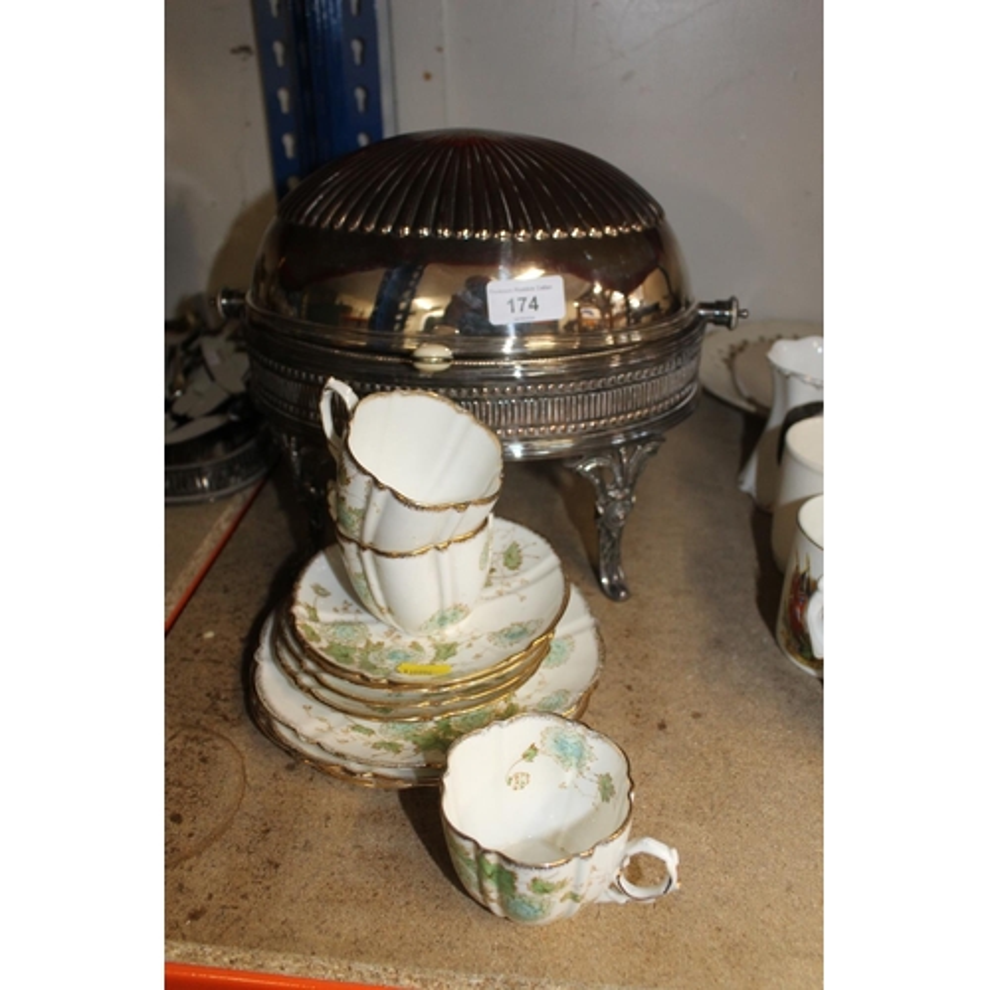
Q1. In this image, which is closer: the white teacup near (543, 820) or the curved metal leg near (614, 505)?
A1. The white teacup.

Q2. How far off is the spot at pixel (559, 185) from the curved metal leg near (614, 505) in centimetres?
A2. About 19.3 centimeters.

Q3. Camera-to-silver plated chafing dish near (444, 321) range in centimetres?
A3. About 78.7 centimeters.

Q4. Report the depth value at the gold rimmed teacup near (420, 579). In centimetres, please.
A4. About 73.4 centimeters.

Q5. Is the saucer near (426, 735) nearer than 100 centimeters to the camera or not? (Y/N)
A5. Y.

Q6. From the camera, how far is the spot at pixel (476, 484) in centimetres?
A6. About 76.2 centimeters.

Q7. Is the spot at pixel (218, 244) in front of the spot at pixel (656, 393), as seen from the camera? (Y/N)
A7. N.

